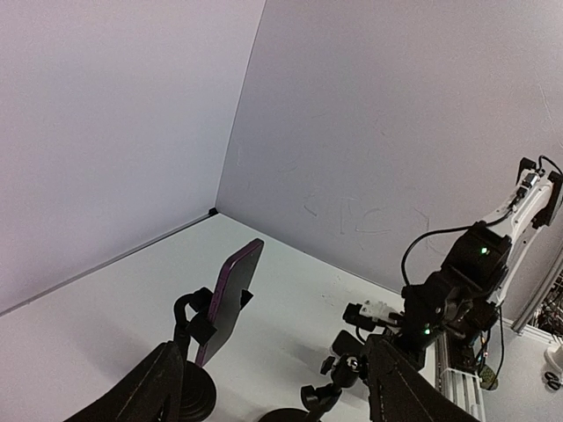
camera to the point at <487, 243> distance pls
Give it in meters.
roughly 0.310 m
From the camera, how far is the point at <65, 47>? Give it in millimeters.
roughly 335 mm
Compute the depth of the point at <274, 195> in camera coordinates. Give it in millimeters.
roughly 884 mm
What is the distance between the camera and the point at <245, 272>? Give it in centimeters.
roughly 27.8 cm
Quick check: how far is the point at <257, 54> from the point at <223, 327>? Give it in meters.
roughly 0.761 m
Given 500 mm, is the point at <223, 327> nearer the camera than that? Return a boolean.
true
